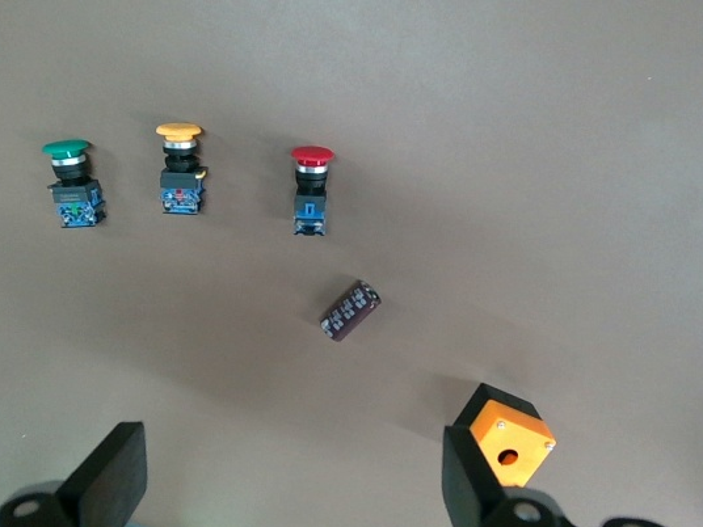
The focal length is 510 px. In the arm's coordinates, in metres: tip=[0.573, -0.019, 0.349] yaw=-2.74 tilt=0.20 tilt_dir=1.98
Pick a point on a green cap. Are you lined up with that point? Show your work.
Green cap: at (62, 150)
Spot straight below the gripper: (316, 211)
Error right in the image ≈ -0.226 m
Error up in the image ≈ 0.059 m
Image right, in the arm's axes = (cos(yaw), sin(yaw)) = (cos(-2.74), sin(-2.74)) = (-0.920, -0.391)
Image up, in the arm's axes = (-sin(yaw), cos(yaw)) = (0.391, -0.920)
Move = error right × image right + error up × image up = -0.226 × (-0.920, -0.391) + 0.059 × (0.391, -0.920) = (0.231, 0.034) m
Target = tip + move = (0.573, -0.019) + (0.231, 0.034) = (0.804, 0.015) m
Distance to move = √(0.231² + 0.034²) = 0.233 m
Lined up (within 0.02 m)? 0.233 ≥ 0.02, so no
